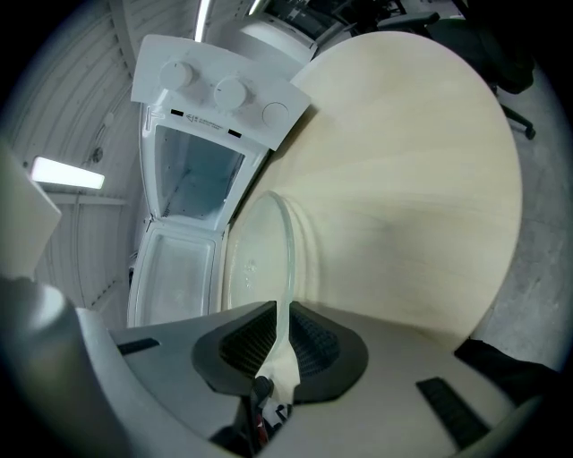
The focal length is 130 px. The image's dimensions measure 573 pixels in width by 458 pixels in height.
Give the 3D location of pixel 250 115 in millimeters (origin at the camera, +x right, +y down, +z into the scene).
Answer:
(-45, -161, 145)

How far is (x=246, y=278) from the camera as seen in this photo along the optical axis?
211 mm

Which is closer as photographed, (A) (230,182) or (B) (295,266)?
(B) (295,266)

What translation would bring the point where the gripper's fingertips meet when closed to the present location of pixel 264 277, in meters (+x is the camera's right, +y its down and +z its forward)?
(-0.017, 0.001, 0.061)

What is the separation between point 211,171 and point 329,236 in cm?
57.9

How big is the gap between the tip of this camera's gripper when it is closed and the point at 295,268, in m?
0.039

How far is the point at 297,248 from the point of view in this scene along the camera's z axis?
0.139 metres

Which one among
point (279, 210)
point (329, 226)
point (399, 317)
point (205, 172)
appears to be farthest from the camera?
point (205, 172)

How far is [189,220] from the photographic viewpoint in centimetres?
37.8

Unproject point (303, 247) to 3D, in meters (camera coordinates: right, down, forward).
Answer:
(0.021, 0.012, 0.136)

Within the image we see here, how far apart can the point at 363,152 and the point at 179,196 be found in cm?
52.8

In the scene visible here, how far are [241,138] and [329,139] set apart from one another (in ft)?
0.504

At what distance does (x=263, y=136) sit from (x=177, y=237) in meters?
0.367

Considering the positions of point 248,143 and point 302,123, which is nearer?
point 302,123

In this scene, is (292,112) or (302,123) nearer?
(292,112)

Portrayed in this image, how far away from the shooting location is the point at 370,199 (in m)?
0.081

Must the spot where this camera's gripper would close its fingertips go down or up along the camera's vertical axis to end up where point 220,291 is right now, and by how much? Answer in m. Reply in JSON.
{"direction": "down", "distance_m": 0.111}

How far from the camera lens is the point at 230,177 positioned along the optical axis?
1.506 feet

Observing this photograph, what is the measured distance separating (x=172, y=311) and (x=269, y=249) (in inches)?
13.51

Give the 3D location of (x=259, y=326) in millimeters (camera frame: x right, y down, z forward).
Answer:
(-17, 63, 82)

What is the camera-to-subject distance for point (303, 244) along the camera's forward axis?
0.137m

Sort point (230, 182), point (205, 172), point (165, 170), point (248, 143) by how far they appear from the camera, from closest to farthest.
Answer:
point (248, 143) < point (165, 170) < point (230, 182) < point (205, 172)

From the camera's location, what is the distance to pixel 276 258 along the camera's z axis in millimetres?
155

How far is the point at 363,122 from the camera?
0.089 meters

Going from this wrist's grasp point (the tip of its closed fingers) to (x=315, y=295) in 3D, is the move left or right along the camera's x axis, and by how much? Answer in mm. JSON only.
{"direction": "right", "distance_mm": 36}

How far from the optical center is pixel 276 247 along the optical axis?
0.516 ft

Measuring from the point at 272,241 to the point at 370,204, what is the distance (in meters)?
0.115
